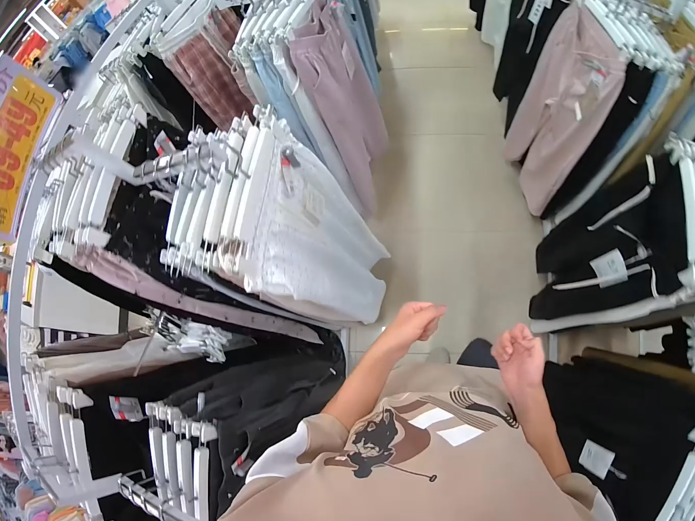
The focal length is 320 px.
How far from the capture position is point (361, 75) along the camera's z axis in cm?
105.6

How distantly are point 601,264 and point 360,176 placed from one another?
0.93 meters

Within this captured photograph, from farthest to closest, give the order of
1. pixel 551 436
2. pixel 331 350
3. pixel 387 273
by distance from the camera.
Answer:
pixel 387 273
pixel 331 350
pixel 551 436

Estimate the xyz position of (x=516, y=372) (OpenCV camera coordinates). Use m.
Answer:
(0.273, 0.187, 0.440)

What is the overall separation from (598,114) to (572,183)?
1.620ft

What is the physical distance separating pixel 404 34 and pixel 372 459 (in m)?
2.60

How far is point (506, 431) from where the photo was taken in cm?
30.9

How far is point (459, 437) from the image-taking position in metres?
0.30

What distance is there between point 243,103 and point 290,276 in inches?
28.73

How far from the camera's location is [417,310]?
486 mm

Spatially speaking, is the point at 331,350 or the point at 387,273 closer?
the point at 331,350

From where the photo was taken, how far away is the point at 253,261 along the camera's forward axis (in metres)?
0.50

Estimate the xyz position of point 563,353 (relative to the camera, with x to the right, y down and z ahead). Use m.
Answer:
(1.021, 0.452, 1.196)

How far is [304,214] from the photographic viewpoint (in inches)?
25.34

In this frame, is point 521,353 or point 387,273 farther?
point 387,273

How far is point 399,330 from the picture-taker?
45.6 cm

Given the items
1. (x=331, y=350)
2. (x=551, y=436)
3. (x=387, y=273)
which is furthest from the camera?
(x=387, y=273)

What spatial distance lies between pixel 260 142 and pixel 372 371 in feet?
1.36

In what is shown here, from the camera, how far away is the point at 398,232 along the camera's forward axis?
1661 millimetres

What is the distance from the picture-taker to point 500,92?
1422 millimetres

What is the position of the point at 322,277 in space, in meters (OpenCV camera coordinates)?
(-0.057, 0.038, 0.715)

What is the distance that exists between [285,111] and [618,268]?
3.176ft
